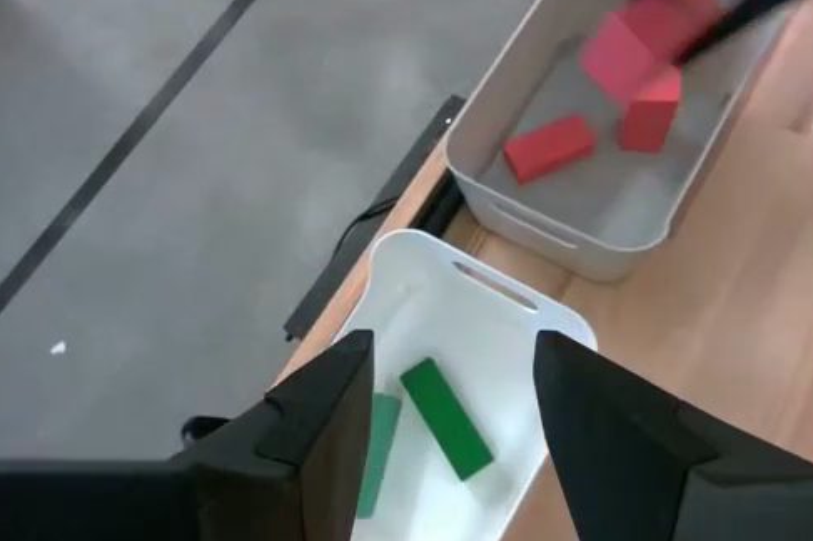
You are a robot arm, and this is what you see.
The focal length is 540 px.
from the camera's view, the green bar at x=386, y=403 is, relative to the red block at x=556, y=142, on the left.
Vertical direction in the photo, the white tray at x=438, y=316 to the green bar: down.
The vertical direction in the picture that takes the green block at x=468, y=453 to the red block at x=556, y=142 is up.
